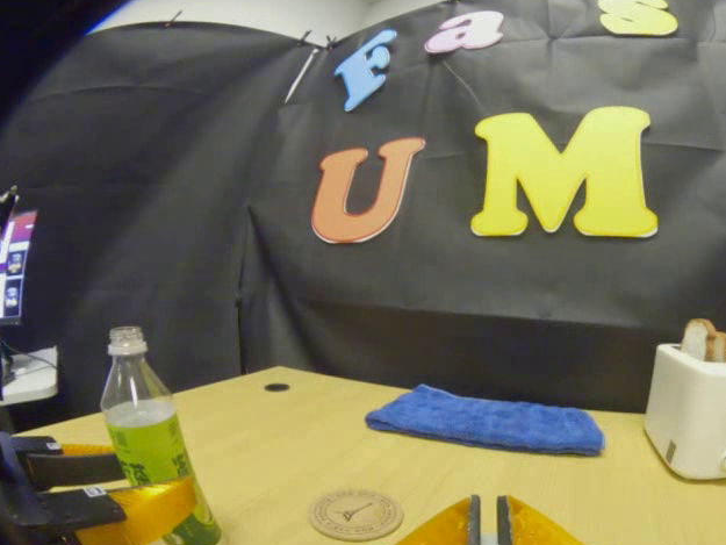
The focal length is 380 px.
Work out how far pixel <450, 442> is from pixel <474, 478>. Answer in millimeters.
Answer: 109
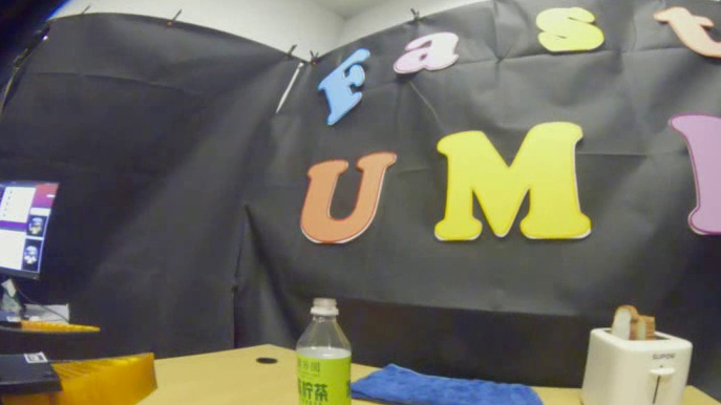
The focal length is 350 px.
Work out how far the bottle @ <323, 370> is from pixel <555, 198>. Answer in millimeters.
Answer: 583
